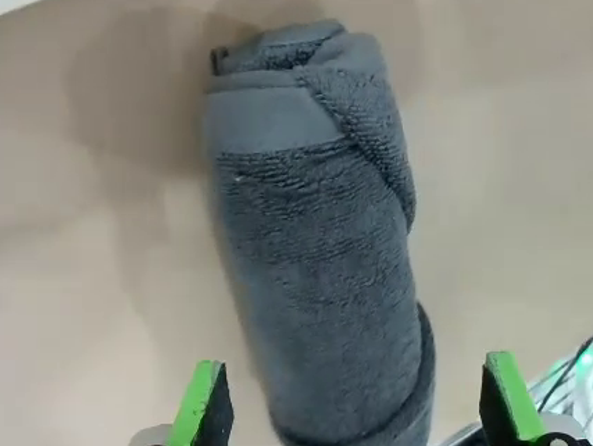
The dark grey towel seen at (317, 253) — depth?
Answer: 18.1 cm
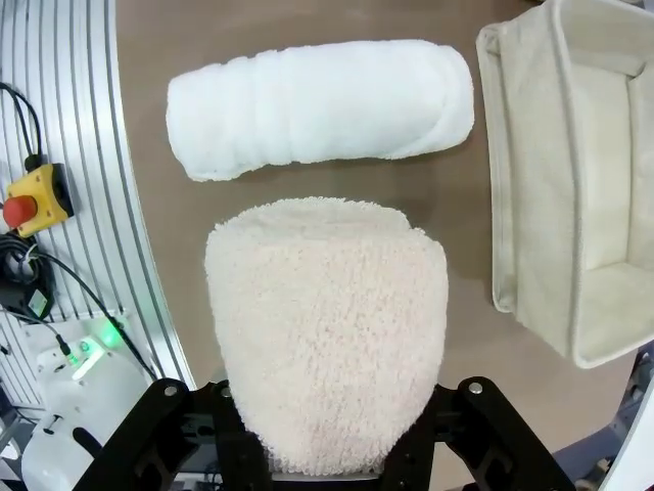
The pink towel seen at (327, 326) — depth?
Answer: 8.2 cm
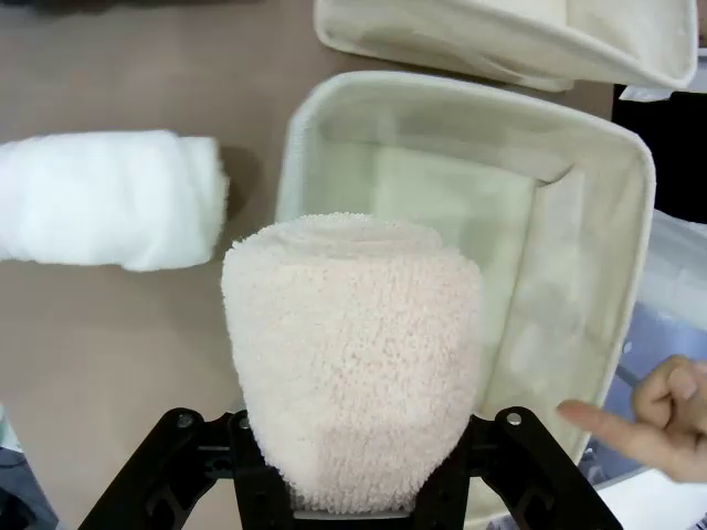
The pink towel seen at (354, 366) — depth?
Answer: 8.2 cm
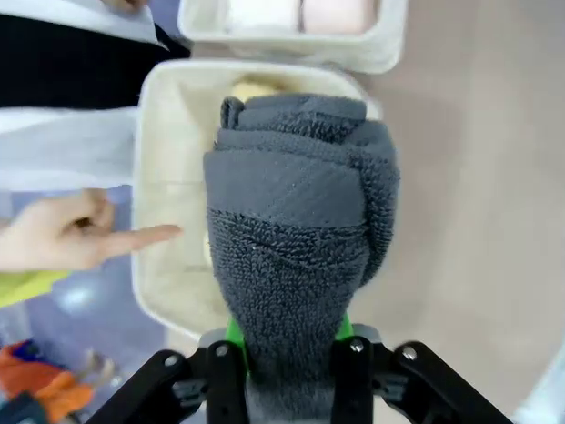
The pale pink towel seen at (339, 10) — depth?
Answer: 27.7 cm
